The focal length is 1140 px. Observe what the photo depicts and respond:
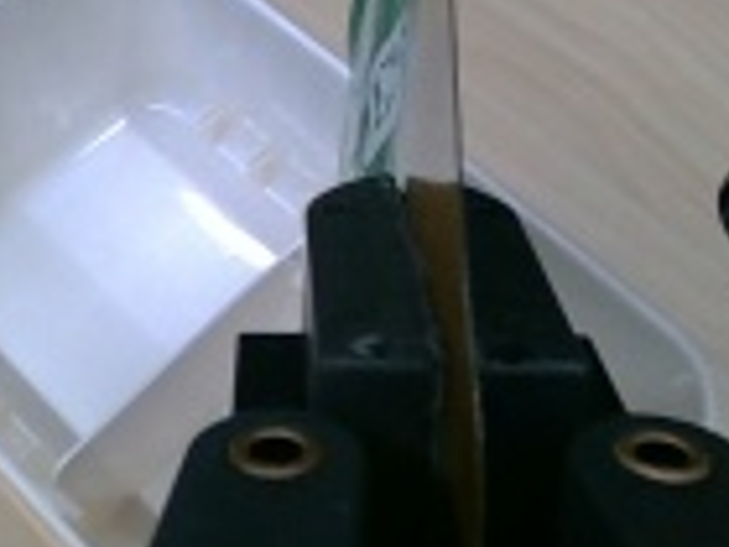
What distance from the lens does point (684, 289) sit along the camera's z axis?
40.3 centimetres

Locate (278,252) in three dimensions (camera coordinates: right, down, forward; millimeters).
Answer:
(-31, -8, 398)

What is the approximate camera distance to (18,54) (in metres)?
0.35

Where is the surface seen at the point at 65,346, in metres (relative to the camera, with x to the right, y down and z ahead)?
(-0.102, 0.024, 0.382)

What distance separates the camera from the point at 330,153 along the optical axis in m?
0.38

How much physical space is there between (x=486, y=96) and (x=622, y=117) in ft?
0.17

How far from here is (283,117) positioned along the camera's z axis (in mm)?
381

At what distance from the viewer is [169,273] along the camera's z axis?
0.39 m

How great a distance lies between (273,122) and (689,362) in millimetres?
166

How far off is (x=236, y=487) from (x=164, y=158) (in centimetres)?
35.2

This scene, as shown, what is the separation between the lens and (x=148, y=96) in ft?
1.35

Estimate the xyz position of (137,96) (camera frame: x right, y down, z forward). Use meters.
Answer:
(-0.084, -0.065, 0.410)

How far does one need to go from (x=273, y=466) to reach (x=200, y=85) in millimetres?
346

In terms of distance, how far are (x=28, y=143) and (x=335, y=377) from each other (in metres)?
0.33

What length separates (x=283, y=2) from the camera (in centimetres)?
44.1

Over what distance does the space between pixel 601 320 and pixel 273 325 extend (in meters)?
0.10

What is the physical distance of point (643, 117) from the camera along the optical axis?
1.409ft

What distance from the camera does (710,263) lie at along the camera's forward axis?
1.336ft
